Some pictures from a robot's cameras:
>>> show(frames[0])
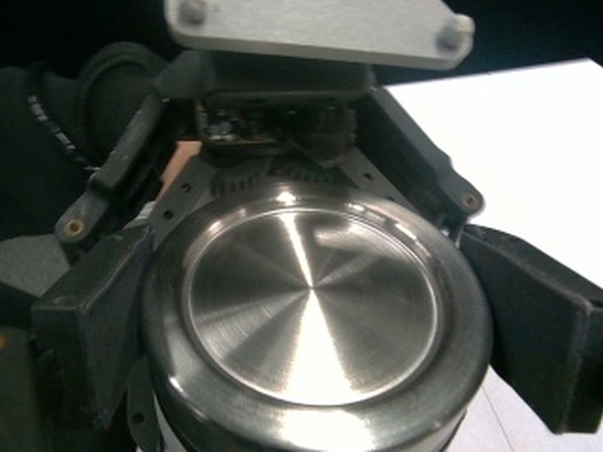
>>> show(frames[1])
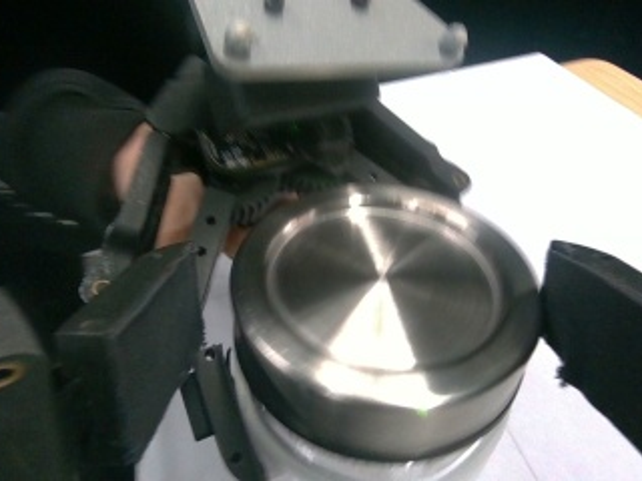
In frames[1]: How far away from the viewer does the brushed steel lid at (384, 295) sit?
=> around 8.2cm
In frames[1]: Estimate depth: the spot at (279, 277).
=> around 8.5cm
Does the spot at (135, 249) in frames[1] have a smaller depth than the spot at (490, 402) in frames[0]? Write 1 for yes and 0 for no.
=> 1
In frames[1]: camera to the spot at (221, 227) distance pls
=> around 13.2cm
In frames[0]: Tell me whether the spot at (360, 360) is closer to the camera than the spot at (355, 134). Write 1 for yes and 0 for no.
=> 1
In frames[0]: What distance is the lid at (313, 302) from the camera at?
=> around 7.5cm
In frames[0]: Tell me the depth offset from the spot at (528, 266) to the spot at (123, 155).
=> around 4.2cm
